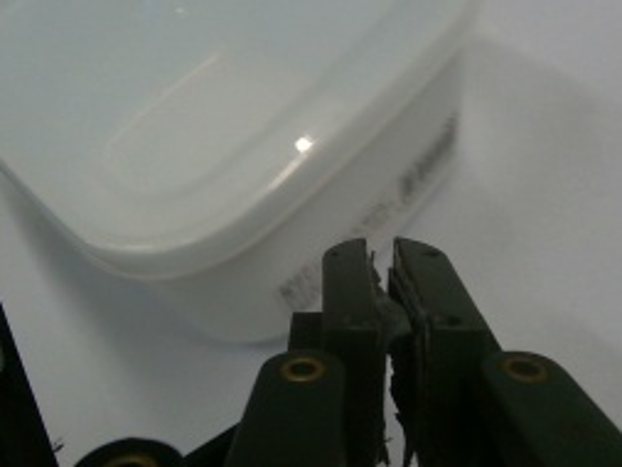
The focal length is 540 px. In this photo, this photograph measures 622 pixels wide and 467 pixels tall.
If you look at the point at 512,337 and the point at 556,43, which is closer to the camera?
the point at 512,337

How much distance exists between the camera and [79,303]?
179 mm

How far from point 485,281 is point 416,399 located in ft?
0.267

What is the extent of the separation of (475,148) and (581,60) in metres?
0.052

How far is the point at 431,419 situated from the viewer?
7.5cm

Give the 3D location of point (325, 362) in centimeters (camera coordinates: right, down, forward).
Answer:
(0.2, 1.7, 7.1)

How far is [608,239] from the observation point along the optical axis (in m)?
0.147

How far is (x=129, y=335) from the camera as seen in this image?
0.169 meters

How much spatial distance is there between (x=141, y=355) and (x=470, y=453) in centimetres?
11.7

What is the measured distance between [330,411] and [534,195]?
123mm

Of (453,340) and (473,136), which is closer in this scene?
(453,340)

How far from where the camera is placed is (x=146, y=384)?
159mm

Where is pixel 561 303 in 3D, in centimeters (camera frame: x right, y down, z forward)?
(6.8, 1.9, 14.1)

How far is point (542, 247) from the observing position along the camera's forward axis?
0.495 feet

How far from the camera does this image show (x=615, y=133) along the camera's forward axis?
0.164 m

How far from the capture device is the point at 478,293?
0.148m

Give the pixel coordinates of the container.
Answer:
[222, 131]

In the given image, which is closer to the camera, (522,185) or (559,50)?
(522,185)
